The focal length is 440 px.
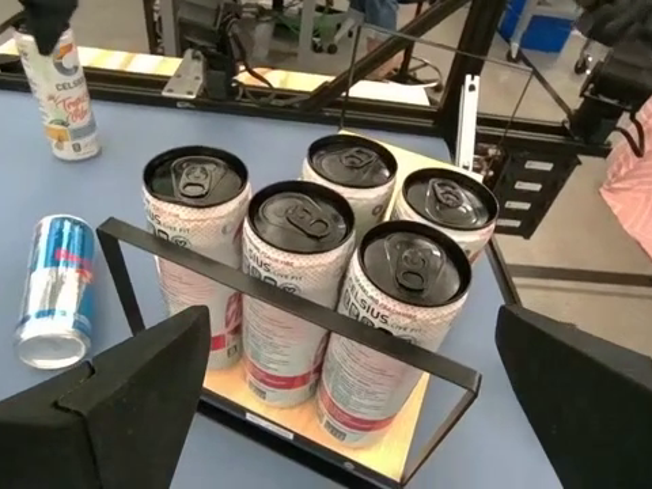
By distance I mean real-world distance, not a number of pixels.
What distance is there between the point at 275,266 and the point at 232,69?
0.523 metres

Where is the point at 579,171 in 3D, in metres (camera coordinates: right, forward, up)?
(1.478, 2.593, 0.425)

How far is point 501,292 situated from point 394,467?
26.3 centimetres

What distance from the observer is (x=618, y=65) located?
638 millimetres

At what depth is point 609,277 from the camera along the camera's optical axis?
190.4 cm

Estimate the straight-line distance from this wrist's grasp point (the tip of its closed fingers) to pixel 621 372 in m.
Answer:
0.056

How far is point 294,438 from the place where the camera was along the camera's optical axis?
30.1 cm

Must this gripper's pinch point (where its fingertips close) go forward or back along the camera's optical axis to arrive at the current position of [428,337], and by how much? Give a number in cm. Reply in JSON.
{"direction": "forward", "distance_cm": 9.0}

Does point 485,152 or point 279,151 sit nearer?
point 279,151

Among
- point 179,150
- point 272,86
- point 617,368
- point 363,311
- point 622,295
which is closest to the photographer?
point 617,368

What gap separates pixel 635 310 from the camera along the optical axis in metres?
1.785

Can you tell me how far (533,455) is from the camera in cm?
35.4

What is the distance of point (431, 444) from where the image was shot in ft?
0.773

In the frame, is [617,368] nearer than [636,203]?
Yes

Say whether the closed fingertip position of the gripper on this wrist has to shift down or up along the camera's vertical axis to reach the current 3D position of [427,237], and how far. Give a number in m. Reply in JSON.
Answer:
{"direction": "up", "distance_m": 0.024}

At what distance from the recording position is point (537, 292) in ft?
5.823

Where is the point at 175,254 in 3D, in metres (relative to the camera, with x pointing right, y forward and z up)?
(-0.075, 0.217, -0.005)

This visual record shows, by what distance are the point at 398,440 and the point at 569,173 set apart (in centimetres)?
63.9

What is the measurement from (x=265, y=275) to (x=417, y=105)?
619 mm

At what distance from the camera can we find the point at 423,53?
3.441m

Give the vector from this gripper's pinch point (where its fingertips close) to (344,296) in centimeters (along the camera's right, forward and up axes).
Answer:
(0.2, 10.6, -0.5)

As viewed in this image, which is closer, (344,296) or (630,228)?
(344,296)

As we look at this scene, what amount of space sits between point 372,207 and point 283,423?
6.33 inches

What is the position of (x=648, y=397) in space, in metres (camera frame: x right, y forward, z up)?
(0.047, 0.065, -0.022)

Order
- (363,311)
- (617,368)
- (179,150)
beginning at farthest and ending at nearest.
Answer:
(179,150) → (363,311) → (617,368)

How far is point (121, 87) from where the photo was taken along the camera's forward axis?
26.63 inches
